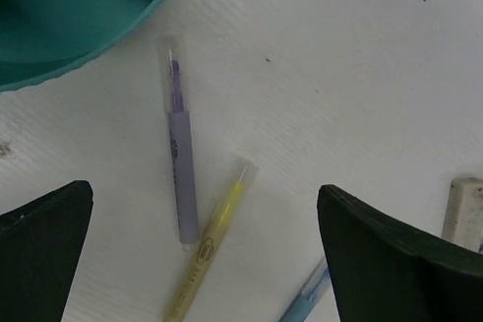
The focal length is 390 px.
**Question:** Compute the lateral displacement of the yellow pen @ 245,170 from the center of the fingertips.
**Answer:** Close to 2.2cm right.

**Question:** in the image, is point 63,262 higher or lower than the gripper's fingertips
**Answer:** Point 63,262 is lower in the image.

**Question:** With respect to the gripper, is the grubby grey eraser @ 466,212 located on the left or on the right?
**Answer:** Going by the photo, right.

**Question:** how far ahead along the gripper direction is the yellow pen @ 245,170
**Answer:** Roughly 4.6cm.

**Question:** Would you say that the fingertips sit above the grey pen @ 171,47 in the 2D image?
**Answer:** Nope.

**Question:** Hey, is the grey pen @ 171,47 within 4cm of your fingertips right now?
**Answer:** Nope.

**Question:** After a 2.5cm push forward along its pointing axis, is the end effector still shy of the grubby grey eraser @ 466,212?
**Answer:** Yep.

